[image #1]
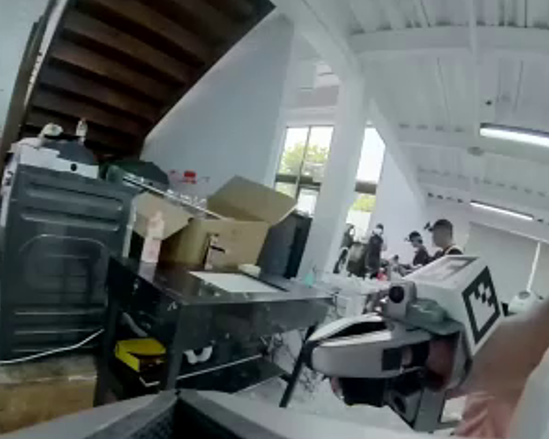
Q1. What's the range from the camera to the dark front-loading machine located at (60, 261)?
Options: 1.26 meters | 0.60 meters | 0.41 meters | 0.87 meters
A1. 0.87 meters

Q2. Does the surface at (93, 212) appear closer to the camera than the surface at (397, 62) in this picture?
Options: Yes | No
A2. Yes

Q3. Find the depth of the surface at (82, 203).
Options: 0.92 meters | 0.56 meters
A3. 0.92 meters

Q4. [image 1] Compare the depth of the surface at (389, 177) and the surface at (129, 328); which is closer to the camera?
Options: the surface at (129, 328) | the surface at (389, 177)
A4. the surface at (129, 328)

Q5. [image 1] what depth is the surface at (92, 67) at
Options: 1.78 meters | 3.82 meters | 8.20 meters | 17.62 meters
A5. 1.78 meters

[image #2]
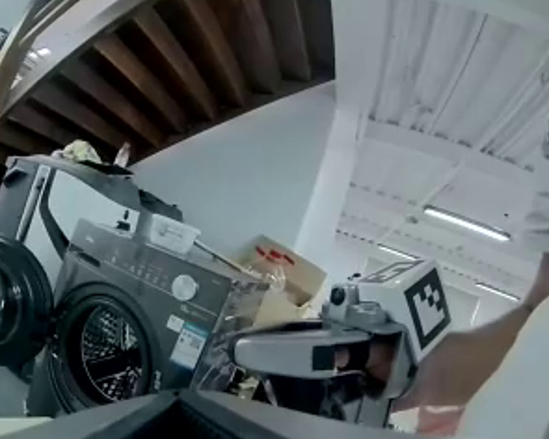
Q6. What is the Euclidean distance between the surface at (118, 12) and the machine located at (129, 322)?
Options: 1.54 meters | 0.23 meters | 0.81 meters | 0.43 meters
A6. 1.54 meters

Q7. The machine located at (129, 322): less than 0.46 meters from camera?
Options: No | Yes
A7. No

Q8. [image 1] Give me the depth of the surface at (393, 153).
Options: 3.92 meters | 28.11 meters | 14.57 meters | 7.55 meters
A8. 3.92 meters

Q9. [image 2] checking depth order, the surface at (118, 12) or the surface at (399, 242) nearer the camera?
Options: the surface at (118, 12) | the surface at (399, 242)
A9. the surface at (118, 12)

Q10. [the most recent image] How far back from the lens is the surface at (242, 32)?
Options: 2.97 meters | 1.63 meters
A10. 1.63 meters

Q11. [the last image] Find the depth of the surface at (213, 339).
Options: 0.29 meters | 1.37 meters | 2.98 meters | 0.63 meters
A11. 0.63 meters

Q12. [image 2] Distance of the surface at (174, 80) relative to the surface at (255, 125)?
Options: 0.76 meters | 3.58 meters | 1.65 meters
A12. 0.76 meters

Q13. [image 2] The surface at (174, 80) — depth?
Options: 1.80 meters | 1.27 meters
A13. 1.80 meters

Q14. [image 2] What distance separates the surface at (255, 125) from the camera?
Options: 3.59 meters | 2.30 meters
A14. 2.30 meters

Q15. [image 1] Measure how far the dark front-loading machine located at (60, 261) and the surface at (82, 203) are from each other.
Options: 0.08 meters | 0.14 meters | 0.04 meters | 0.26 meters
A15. 0.26 meters

